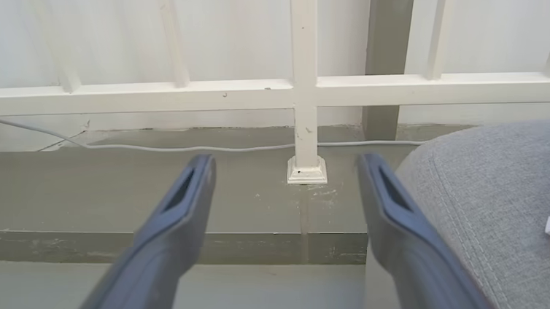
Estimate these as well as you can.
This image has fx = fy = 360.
From the lens, the spot at x=28, y=119 is about 0.776 m away.
A straight line from the spot at x=28, y=119 to the spot at x=184, y=131 would be 0.342 m long.
The spot at x=184, y=131 appears at a camera distance of 0.852 m.
